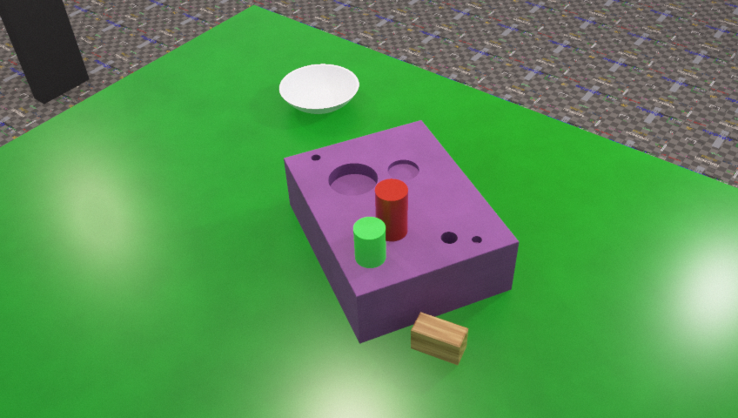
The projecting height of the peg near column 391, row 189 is 5 cm.
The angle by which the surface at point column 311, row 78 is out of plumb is 44 degrees.
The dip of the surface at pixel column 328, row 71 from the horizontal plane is 56 degrees.
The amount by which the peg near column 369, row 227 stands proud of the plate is 4 cm.
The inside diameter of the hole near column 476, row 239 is 1 cm.
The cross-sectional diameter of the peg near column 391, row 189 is 3 cm.
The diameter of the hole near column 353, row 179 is 5 cm.
